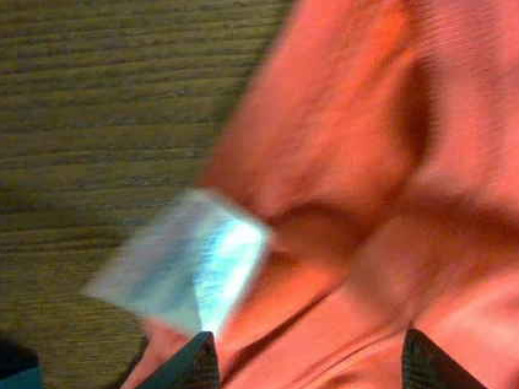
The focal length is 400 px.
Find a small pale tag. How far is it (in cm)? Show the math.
Location: (177, 276)
Opposite edges: (137, 235), (239, 298)
Size in pixels = sqrt((239 - 137)^2 + (298 - 235)^2) = 120 px
Actual size: about 3.8 cm
Depth = focal length * actual size / size in pixels = 400 * 3.8 / 120 = 12.7 cm
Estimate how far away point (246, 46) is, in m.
0.11
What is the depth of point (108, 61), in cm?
11.4
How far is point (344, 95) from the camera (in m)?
0.11
